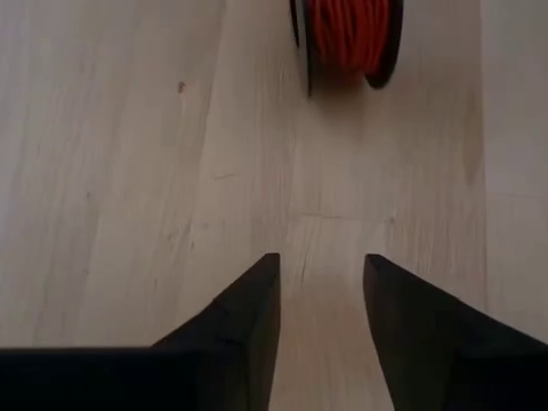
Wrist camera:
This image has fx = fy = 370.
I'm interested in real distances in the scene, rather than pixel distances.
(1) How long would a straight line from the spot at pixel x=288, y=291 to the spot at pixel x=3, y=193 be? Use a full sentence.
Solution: The distance separating the spot at pixel x=288, y=291 and the spot at pixel x=3, y=193 is roughly 13.9 cm.
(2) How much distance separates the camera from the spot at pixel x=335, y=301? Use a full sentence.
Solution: The distance between the lens and the spot at pixel x=335, y=301 is 15.1 cm.
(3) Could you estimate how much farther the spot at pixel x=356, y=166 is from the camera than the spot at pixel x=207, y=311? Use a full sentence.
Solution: The depth of the spot at pixel x=356, y=166 minus the depth of the spot at pixel x=207, y=311 comes out to 9.3 cm.
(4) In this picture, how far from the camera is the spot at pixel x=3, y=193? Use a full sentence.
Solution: Relative to the camera, the spot at pixel x=3, y=193 sits at a depth of 17.5 cm.
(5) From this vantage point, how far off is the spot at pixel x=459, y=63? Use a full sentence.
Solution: The distance from the camera to the spot at pixel x=459, y=63 is 17.1 cm.
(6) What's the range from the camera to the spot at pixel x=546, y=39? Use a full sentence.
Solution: From the look of it, the spot at pixel x=546, y=39 is 17.0 cm from the camera.
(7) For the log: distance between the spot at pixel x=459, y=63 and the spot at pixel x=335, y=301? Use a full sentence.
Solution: The spot at pixel x=335, y=301 lies at a distance from the spot at pixel x=459, y=63 of about 12.6 cm.
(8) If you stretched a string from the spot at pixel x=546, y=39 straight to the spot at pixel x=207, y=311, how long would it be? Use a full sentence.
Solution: The spot at pixel x=546, y=39 and the spot at pixel x=207, y=311 sit about 20.1 cm from each other.
